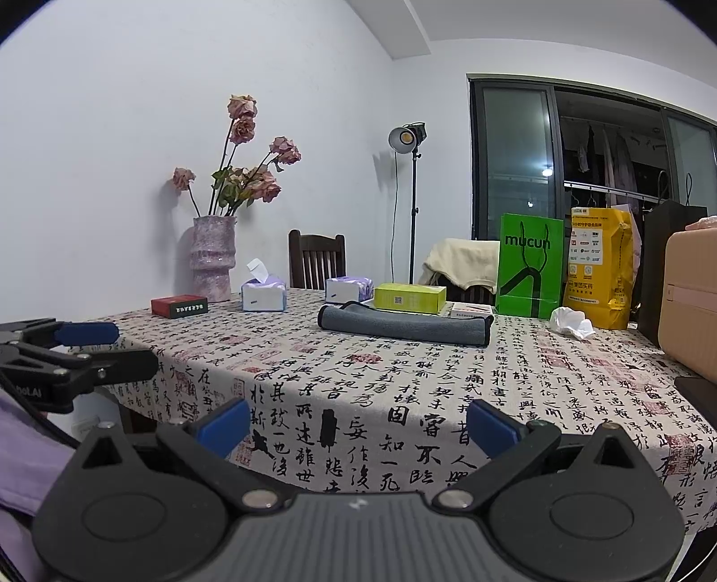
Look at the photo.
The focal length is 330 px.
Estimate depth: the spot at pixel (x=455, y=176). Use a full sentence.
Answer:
The distance between the lens and the spot at pixel (x=455, y=176) is 212.5 cm.
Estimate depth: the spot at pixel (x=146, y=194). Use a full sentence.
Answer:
The distance between the lens and the spot at pixel (x=146, y=194) is 70.0 cm.
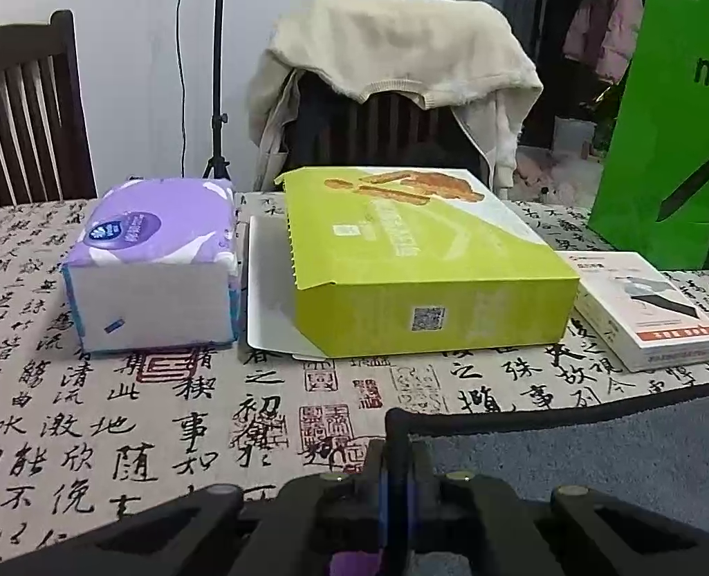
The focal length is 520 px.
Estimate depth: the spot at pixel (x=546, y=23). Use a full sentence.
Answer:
The distance between the lens and the spot at pixel (x=546, y=23) is 273.1 cm.
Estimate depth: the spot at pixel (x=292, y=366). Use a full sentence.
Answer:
The distance between the lens and the spot at pixel (x=292, y=366) is 28.7 cm.
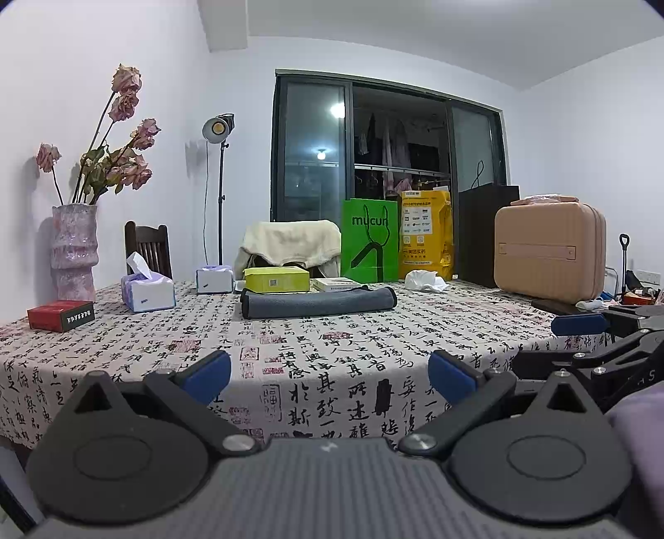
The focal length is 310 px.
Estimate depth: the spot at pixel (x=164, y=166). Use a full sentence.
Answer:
The distance between the lens and the spot at pixel (x=164, y=166) is 142.1 cm.
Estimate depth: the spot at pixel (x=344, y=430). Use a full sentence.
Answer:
The distance between the lens and the spot at pixel (x=344, y=430) is 31.0 cm.
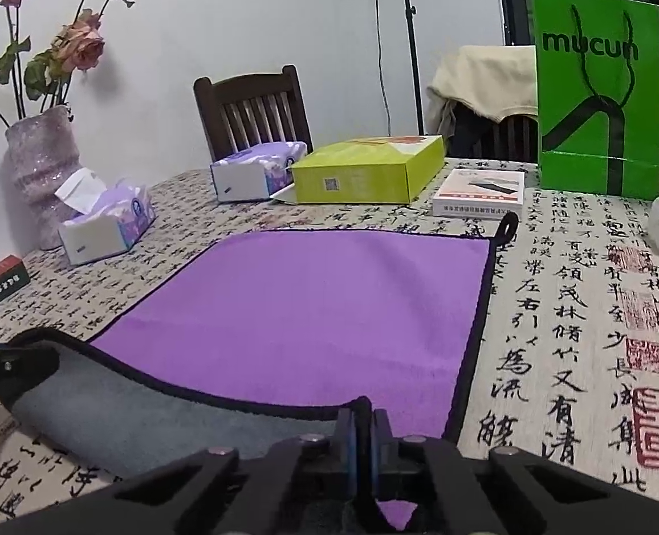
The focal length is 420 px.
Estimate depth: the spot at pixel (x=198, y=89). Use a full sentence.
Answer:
The distance between the lens and the spot at pixel (x=198, y=89) is 100.0 cm.
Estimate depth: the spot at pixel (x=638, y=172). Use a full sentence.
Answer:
The distance between the lens and the spot at pixel (x=638, y=172) is 42.9 cm.
